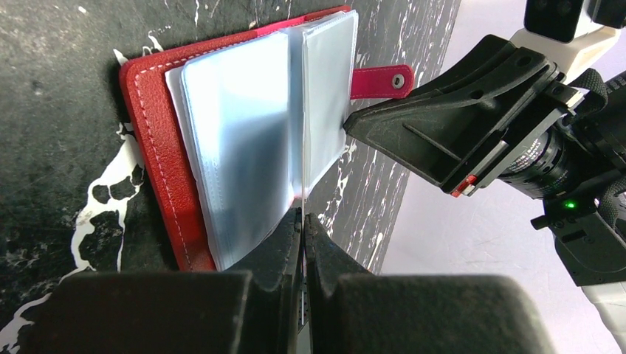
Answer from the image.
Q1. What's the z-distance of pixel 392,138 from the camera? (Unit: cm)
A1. ~20.7 centimeters

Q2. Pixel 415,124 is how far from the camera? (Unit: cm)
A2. ~20.2 centimeters

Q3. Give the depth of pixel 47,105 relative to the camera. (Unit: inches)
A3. ~2.9 inches

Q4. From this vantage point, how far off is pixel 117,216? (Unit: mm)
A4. ~98 millimeters

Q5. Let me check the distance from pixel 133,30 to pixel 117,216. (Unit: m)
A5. ~0.054 meters

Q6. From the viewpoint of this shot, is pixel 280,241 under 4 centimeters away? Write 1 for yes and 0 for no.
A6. 0

